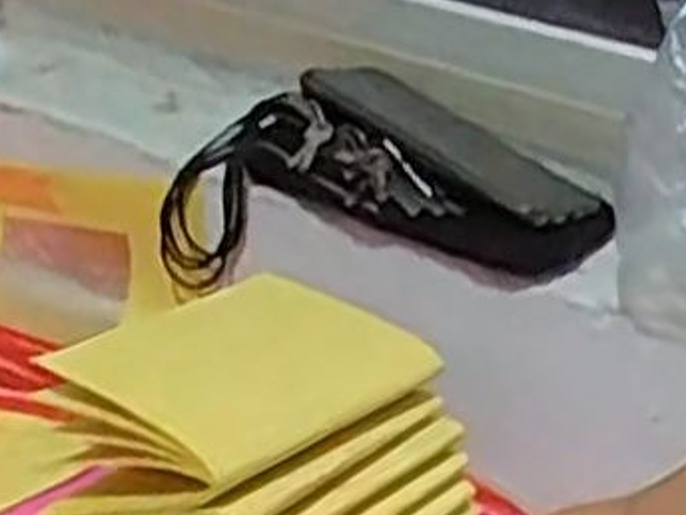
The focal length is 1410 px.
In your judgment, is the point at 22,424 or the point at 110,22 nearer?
the point at 22,424

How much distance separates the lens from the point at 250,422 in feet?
1.820

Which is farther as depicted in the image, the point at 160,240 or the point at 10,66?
the point at 10,66

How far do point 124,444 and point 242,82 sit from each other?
0.344m

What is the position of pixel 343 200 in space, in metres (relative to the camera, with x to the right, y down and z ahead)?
(0.000, -0.029, 0.723)

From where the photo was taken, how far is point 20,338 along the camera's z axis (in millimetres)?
813

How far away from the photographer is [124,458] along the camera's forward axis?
0.572 metres

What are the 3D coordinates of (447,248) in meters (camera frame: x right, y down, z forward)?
(0.053, -0.005, 0.720)

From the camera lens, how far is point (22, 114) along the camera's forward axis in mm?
863

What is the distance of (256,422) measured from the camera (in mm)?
558

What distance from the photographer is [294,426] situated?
0.580 meters

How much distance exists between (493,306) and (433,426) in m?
0.144

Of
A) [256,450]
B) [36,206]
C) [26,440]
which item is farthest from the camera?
[36,206]

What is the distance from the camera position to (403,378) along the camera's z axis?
635mm

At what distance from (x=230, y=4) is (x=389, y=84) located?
0.144 metres

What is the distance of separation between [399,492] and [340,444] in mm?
42

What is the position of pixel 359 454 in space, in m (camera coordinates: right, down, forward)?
(0.007, 0.085, 0.611)

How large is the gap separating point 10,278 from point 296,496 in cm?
33.0

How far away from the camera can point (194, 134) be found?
0.823m

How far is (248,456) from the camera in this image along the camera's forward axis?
55.3 cm

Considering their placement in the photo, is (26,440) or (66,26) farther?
(66,26)

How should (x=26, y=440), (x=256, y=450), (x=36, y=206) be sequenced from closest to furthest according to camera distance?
(x=256, y=450) < (x=26, y=440) < (x=36, y=206)

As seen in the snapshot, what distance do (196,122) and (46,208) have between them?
107mm
